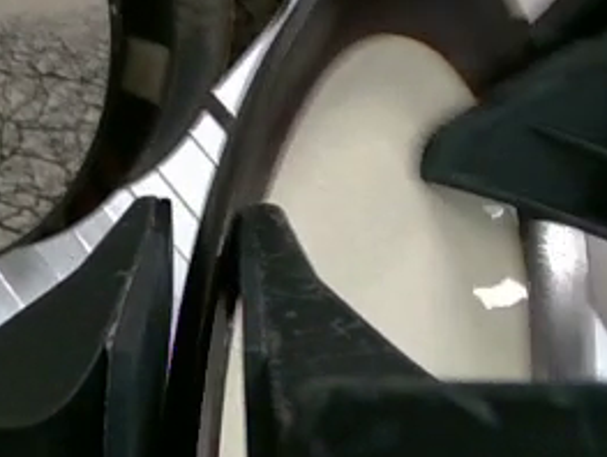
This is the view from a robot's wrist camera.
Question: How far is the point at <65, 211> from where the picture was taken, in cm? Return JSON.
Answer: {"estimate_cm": 38.7}

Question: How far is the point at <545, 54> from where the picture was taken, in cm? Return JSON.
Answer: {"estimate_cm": 28.3}

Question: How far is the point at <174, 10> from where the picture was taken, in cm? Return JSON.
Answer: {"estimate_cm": 36.9}

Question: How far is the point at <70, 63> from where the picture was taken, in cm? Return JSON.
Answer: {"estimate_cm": 36.2}

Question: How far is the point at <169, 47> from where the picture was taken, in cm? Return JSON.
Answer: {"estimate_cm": 37.3}

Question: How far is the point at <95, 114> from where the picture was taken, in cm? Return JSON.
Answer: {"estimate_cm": 36.5}

